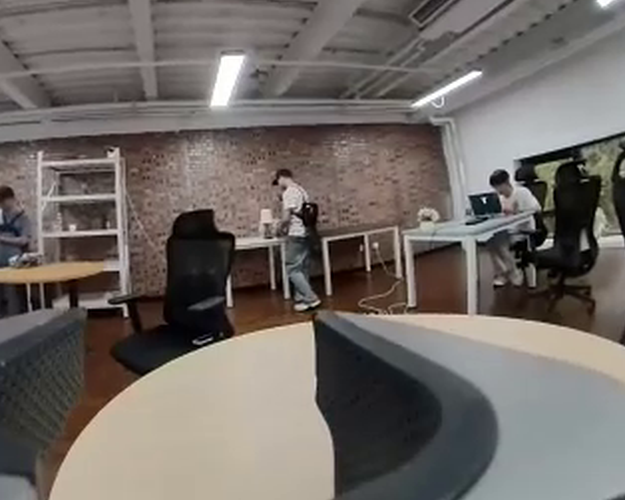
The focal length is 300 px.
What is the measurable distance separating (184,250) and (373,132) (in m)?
4.291

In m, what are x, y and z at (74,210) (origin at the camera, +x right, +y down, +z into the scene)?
(-3.010, -0.350, 3.051)

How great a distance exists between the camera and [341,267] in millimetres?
4934

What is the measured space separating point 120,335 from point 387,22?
14.154 ft

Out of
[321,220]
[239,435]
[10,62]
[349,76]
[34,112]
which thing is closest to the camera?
[239,435]

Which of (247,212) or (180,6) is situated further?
(247,212)

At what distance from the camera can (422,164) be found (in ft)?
18.436

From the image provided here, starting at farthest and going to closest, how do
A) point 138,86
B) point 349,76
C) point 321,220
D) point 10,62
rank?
point 321,220, point 349,76, point 138,86, point 10,62

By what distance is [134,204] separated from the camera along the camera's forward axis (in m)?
3.418

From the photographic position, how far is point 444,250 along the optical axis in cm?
573.0

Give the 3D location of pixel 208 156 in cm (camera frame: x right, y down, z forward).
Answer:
(-139.2, -125.6, 380.2)

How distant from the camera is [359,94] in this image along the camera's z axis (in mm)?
4422

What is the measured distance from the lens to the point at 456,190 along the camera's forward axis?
574.8 cm

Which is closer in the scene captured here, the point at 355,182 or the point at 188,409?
the point at 188,409

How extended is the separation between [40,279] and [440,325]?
7.243 ft

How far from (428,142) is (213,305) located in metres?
5.577

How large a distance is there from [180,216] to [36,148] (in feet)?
10.166

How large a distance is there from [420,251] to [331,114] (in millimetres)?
2844

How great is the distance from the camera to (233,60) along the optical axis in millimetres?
2036

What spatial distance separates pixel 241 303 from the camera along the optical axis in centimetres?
370.2

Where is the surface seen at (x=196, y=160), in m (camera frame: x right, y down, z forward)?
(-1.542, -1.183, 3.728)

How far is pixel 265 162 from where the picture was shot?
13.753 ft
